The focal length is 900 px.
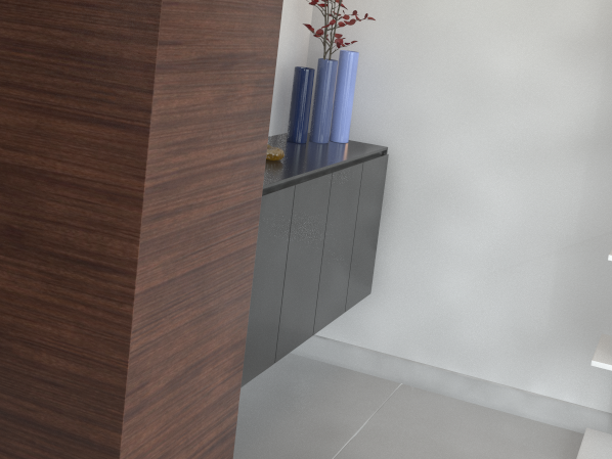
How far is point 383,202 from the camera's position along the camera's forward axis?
3.52 meters

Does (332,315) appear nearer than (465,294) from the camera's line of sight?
Yes

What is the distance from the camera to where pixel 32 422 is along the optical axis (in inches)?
83.7

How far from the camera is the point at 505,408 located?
11.4ft

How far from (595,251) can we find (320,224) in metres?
1.03

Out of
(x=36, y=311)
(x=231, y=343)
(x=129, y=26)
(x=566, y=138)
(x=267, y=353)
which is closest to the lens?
(x=129, y=26)

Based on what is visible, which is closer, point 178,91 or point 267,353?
point 178,91

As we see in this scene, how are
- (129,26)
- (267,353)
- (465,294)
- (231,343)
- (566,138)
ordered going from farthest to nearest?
(465,294), (566,138), (267,353), (231,343), (129,26)

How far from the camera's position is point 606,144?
3.13 metres

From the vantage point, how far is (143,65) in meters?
1.84

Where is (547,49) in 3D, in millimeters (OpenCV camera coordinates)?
(862, -640, 3146)

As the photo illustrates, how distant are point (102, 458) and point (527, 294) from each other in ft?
5.97

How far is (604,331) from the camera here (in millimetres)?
3258

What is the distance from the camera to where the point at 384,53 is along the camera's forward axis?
134 inches

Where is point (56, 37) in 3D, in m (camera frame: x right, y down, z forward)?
(-0.53, -0.41, 1.91)

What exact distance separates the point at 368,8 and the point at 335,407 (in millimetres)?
1487

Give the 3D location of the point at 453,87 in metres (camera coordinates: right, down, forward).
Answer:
(0.55, -0.53, 3.31)

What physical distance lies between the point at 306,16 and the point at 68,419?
75.6 inches

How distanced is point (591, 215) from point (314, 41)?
4.08 ft

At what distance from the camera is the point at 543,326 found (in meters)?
3.35

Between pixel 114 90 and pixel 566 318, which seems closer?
pixel 114 90

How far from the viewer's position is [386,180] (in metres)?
3.49

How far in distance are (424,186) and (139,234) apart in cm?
172
